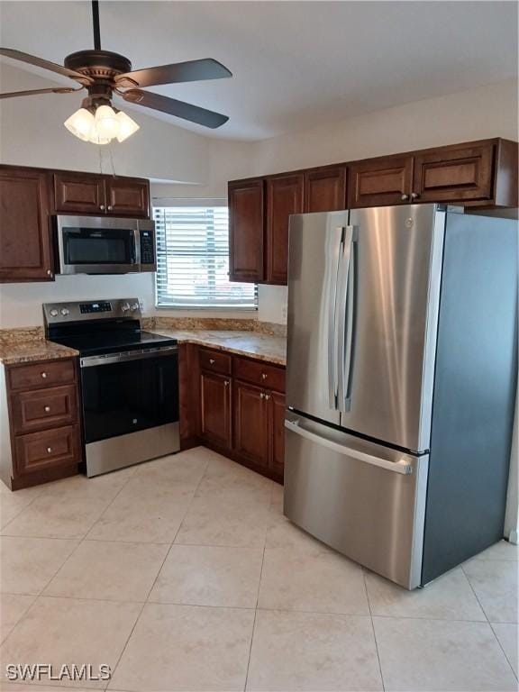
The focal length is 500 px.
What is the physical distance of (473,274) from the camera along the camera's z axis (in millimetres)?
2295

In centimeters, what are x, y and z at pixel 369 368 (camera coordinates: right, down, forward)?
(52, 10, 239)

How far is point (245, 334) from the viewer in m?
4.24

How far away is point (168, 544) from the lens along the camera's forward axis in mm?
2807

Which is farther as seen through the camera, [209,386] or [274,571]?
[209,386]

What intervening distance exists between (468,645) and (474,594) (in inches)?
14.3

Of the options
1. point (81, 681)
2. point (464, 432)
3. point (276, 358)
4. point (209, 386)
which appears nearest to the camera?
point (81, 681)

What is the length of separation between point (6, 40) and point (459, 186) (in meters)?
2.66

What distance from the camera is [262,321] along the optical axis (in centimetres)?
438

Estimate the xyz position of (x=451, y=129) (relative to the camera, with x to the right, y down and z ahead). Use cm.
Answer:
(112, -127, 294)

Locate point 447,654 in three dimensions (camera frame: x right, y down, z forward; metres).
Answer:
(0.76, 1.25, 2.04)

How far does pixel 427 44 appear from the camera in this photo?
235 centimetres

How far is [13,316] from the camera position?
3754 mm

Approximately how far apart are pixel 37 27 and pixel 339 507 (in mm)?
3009

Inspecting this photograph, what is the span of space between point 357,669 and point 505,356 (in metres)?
1.63

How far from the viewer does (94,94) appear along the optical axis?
2055 millimetres

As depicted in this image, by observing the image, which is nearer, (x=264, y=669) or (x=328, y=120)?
(x=264, y=669)

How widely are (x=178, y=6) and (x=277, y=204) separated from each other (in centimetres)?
152

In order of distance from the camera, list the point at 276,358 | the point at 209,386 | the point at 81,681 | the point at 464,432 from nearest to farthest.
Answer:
the point at 81,681 < the point at 464,432 < the point at 276,358 < the point at 209,386

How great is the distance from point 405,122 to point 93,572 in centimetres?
317

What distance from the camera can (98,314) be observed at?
414 cm

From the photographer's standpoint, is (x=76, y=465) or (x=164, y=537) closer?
(x=164, y=537)

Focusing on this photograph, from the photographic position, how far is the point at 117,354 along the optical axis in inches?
142
